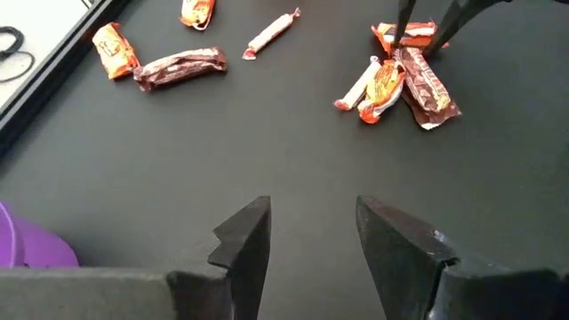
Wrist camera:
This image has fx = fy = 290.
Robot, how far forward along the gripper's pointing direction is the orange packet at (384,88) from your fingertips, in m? about 0.191 m
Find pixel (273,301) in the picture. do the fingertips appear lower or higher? higher
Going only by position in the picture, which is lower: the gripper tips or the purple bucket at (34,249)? the purple bucket at (34,249)
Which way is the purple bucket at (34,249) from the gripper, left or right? left
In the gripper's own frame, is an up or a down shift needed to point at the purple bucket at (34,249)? down
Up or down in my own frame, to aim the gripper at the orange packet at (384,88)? up
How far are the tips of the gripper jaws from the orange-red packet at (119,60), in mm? about 315 mm
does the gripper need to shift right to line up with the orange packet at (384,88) yes
